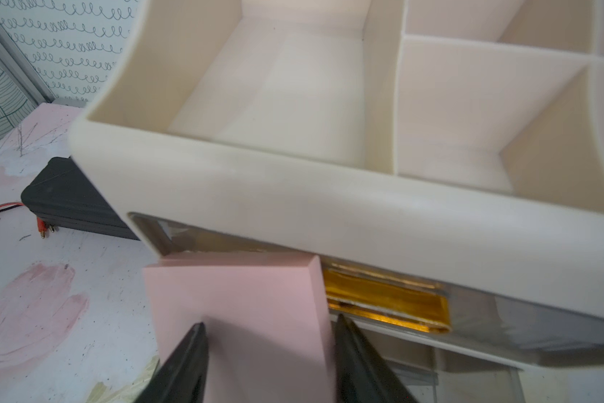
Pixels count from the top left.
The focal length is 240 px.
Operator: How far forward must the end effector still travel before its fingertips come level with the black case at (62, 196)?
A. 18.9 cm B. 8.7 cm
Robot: A. 18.9 cm
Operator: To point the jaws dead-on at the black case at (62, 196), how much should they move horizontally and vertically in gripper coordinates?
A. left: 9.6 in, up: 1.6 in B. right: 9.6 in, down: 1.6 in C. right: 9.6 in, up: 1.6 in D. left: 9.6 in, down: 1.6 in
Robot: D. left: 9.6 in, down: 1.6 in
